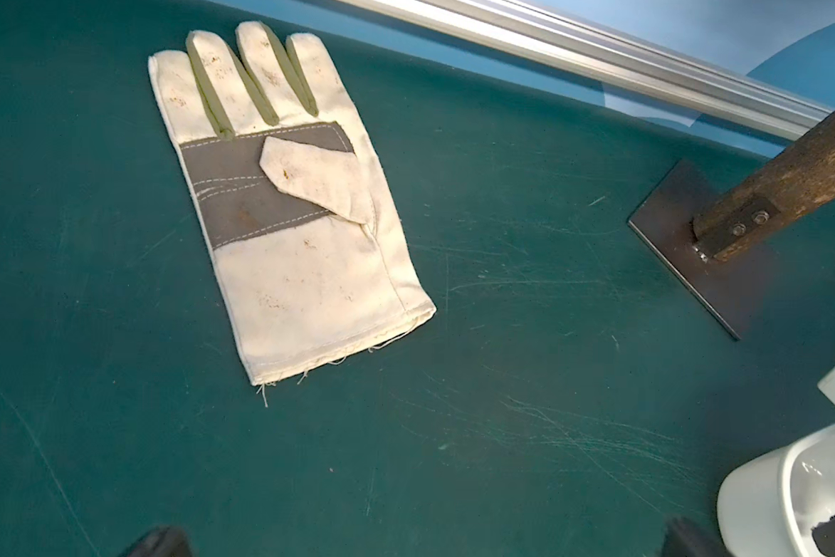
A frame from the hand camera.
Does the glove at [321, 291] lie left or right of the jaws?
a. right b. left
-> b
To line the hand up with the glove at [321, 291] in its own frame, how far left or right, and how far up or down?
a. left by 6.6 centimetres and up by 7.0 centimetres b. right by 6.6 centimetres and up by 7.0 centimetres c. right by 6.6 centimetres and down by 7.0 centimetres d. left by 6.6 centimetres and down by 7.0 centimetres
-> d
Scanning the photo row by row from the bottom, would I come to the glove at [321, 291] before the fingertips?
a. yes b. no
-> b
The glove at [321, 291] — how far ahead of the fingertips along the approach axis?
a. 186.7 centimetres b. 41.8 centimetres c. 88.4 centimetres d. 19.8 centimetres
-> d
